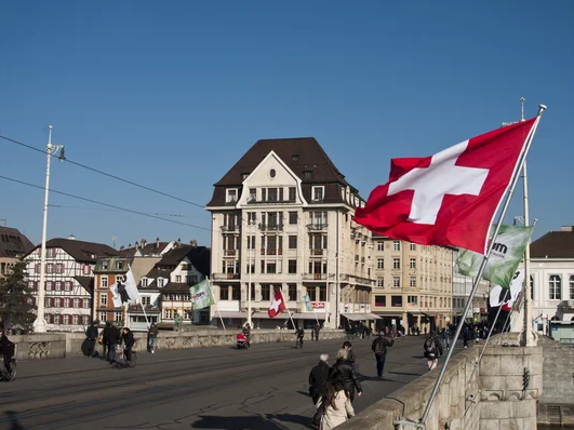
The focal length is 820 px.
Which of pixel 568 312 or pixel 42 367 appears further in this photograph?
pixel 568 312

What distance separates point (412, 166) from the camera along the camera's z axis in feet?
35.1

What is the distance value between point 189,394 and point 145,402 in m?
2.13

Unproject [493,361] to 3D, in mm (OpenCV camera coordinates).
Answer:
(6180, 4385, 24683)

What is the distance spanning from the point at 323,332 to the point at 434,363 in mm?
47050

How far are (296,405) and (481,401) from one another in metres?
7.08

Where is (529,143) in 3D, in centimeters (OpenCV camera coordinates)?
(302, -90, 1029)

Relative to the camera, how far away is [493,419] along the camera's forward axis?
24.1 m

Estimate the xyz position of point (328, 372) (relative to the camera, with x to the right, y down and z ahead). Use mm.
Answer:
(732, 2804, 14703)

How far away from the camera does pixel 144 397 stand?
20.8m

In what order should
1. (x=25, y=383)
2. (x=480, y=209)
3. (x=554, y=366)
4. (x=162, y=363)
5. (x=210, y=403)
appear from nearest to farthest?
(x=480, y=209) → (x=210, y=403) → (x=25, y=383) → (x=162, y=363) → (x=554, y=366)

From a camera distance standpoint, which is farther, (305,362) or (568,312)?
(568,312)

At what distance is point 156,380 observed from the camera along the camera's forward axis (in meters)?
25.6

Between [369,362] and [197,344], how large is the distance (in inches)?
530

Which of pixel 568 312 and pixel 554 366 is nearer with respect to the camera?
pixel 554 366

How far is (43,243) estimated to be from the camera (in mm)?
32506

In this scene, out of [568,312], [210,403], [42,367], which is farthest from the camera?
[568,312]

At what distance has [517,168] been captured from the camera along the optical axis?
10.3m

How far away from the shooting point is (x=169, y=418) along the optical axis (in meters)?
16.8

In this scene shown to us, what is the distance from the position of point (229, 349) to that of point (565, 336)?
932 inches

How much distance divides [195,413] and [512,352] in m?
11.3

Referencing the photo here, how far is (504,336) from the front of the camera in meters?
36.2

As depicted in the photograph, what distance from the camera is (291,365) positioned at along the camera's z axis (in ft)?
113
